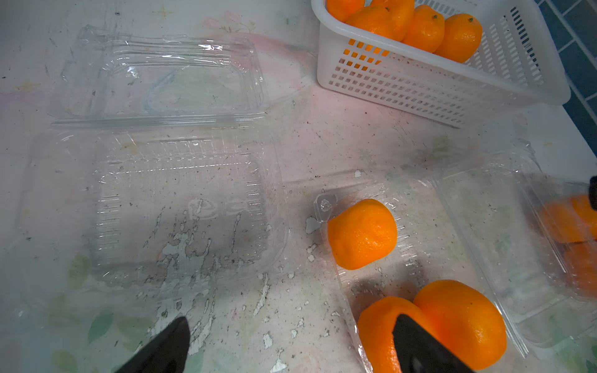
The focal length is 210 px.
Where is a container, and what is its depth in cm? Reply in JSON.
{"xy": [152, 209], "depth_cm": 22.8}
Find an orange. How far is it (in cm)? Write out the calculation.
Location: (361, 231)
Opposite edges: (331, 248), (393, 218)
Apparent span = sqrt((393 - 331)**2 + (248 - 218)**2) = 69 px
Real span ~ 6.8 cm
Depth = focal length * real span / apparent span = 210 * 6.8 / 69 = 20.7 cm
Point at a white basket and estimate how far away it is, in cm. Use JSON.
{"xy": [372, 67], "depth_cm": 27.4}
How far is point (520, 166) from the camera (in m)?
0.366
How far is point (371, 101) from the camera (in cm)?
34.3
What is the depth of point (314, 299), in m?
0.233
